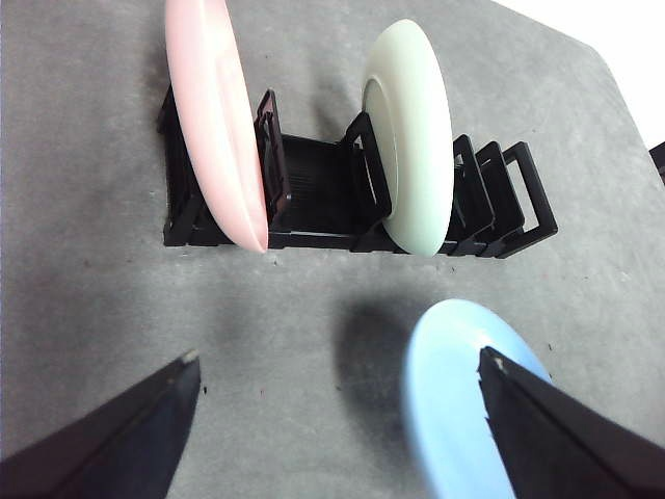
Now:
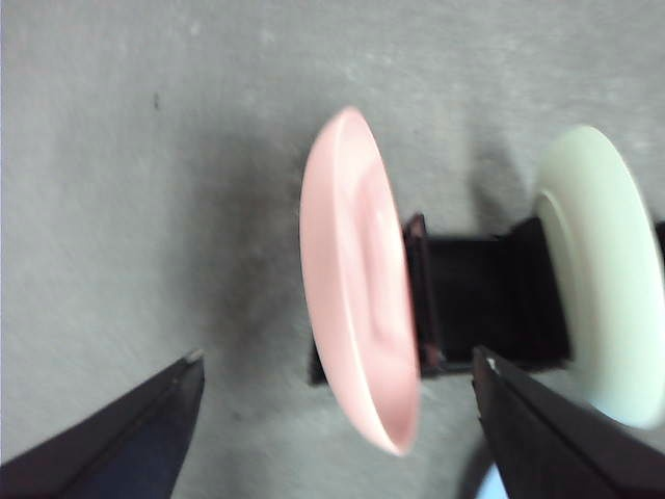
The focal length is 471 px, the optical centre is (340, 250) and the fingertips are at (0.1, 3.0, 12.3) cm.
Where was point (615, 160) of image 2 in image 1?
[421, 36]
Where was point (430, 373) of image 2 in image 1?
[278, 238]
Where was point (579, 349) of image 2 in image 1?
[394, 196]
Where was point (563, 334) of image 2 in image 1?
[384, 194]
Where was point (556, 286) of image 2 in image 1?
[379, 160]
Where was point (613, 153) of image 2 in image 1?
[420, 32]
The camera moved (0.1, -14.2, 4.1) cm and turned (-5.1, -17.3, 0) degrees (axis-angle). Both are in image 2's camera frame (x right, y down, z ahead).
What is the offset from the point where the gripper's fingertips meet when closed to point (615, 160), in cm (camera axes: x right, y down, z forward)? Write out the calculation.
In image 1: (421, 36)
Lens distortion: small
With the camera's turn undone = (421, 36) rotated by (5.1, 17.3, 0) degrees = (589, -45)
Disparity in y = -45 - 160 = -205 px
Pixels from centre = -45 - 250 = -295 px
Depth = (focal length * move down - pixels from centre * move ahead) / disparity = (471 * (-14.2) - (-295) * 4.1) / (-205) = (-6688.2 - (-1209.5)) / (-205) = -5478.7 / (-205) = 26.7 cm
Right of the camera = (x - centre x) * depth / focal length = (615 - 340) * 26.7 / 471 = 15.6 cm
Down from the camera = (y - centre y) * depth / focal length = (160 - 250) * 26.7 / 471 = -5.1 cm
Offset = (right, down, depth) - fingertips = (15.6, -5.1, 26.7) - (0.1, 3.0, 12.3) = (15.5, -8.1, 14.4) cm
Would closing now pinch that exact spot? no
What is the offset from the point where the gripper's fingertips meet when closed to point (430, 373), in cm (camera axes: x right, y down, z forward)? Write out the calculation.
In image 1: (278, 238)
Lens distortion: small
With the camera's turn undone = (278, 238) rotated by (5.1, 17.3, 0) degrees = (422, 195)
Disparity in y = 195 - 373 = -178 px
Pixels from centre = 195 - 250 = -55 px
Depth = (focal length * move down - pixels from centre * move ahead) / disparity = (471 * (-14.2) - (-55) * 4.1) / (-178) = (-6688.2 - (-225.5)) / (-178) = -6462.7 / (-178) = 36.3 cm
Right of the camera = (x - centre x) * depth / focal length = (430 - 340) * 36.3 / 471 = 6.9 cm
Down from the camera = (y - centre y) * depth / focal length = (373 - 250) * 36.3 / 471 = 9.5 cm
Offset = (right, down, depth) - fingertips = (6.9, 9.5, 36.3) - (0.1, 3.0, 12.3) = (6.8, 6.5, 24.0) cm
Would closing now pinch that exact spot? no
